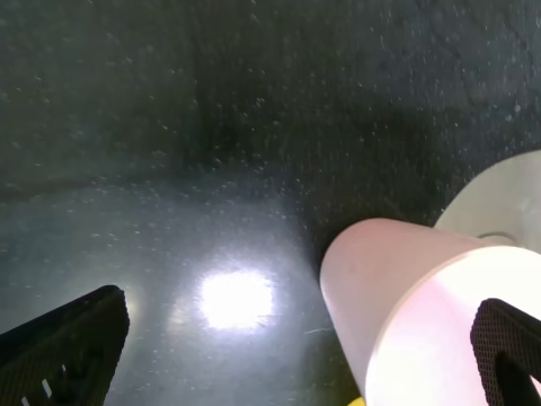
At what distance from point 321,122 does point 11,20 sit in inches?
5.05

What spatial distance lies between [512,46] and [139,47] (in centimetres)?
18.8

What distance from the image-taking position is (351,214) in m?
0.184

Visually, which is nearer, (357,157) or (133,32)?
(133,32)

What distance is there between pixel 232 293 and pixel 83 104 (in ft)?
0.341

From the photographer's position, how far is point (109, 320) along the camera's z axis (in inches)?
3.54

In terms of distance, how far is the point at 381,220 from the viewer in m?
0.178

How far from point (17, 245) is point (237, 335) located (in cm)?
10.3

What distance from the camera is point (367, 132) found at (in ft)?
0.586

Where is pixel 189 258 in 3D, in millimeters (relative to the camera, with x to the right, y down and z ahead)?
(-37, 26, 168)

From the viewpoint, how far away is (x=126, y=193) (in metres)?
0.157

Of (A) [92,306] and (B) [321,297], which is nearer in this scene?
(A) [92,306]

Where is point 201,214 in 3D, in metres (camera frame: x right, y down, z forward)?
(-0.031, 0.005, 0.165)

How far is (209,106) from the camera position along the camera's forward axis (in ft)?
0.519

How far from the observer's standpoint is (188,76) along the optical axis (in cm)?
15.4

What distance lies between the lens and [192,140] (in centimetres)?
16.0

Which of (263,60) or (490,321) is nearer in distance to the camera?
(490,321)
